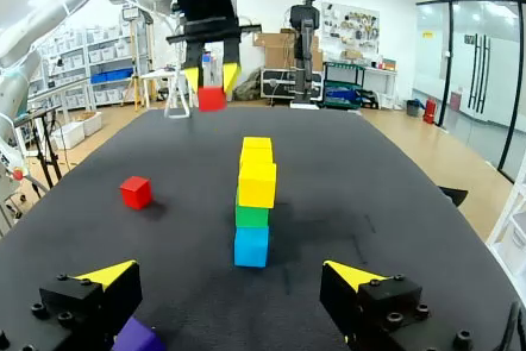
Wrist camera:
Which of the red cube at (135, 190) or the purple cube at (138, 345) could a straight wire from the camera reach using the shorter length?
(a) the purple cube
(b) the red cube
a
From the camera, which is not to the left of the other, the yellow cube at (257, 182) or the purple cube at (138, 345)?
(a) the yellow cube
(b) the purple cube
a
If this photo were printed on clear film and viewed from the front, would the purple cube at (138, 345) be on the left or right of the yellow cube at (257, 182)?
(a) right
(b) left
b
